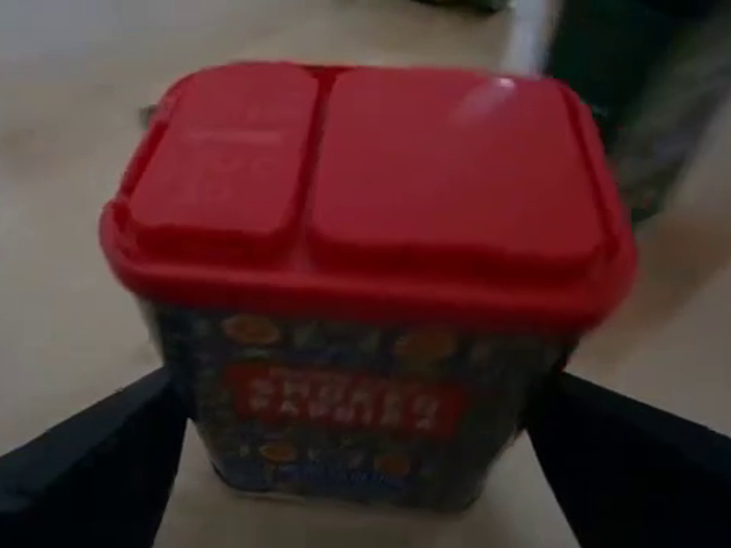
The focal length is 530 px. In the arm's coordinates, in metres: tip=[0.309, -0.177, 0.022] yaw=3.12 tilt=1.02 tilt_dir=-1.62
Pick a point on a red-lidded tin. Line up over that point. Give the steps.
Red-lidded tin: at (353, 279)
Going straight down, the gripper lands at: (357, 390)
Offset right in the image ≈ -0.007 m
Offset up in the image ≈ -0.012 m, ignoring height (the point only appears above the landing spot because of the viewpoint)
Image right, in the arm's axes = (cos(yaw), sin(yaw)) = (cos(3.12), sin(3.12)) = (-1.000, 0.022)
Image up, in the arm's axes = (-sin(yaw), cos(yaw)) = (-0.022, -1.000)
Move = offset right × image right + offset up × image up = -0.007 × (-1.000, 0.022) + (-0.012) × (-0.022, -1.000) = (0.007, 0.012) m
Target = tip + move = (0.309, -0.177) + (0.007, 0.012) = (0.316, -0.165) m
Length of the move = √(0.007² + 0.012²) = 0.014 m
Lined up already (within 0.02 m)? 0.014 < 0.02, so yes
